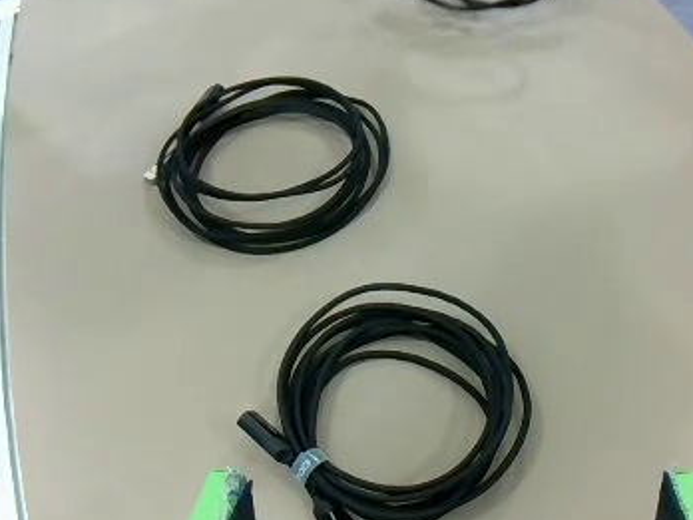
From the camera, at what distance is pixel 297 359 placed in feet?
1.375

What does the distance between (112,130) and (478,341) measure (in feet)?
1.133

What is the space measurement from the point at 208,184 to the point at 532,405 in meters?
0.261

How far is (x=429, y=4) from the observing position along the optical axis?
0.618 metres

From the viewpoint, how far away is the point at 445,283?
1.459 ft

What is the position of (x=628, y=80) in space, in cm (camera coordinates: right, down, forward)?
(22.5, -14.9, 54.1)

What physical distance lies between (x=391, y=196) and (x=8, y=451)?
0.391 m

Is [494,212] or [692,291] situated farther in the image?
[494,212]

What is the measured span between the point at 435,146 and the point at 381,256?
10.4 cm

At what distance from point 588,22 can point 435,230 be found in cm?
27.2

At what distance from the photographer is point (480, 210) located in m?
0.475

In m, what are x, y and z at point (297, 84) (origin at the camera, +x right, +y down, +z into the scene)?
(-0.039, -0.136, 0.549)

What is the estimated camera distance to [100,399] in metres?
0.421

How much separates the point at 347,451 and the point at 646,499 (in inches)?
6.58

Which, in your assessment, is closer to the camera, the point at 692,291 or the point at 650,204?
the point at 692,291

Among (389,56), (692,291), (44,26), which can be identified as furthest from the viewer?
(44,26)

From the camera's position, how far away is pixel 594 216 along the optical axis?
1.524 feet

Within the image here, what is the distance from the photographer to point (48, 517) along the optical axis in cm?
37.9

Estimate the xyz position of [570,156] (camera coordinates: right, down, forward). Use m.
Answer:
(0.159, -0.076, 0.497)

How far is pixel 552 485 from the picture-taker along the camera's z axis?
36.3 centimetres

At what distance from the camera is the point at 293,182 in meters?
0.505

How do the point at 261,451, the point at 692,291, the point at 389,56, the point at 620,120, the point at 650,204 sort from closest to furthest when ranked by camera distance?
the point at 261,451 → the point at 692,291 → the point at 650,204 → the point at 620,120 → the point at 389,56

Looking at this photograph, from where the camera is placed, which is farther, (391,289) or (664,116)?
(664,116)
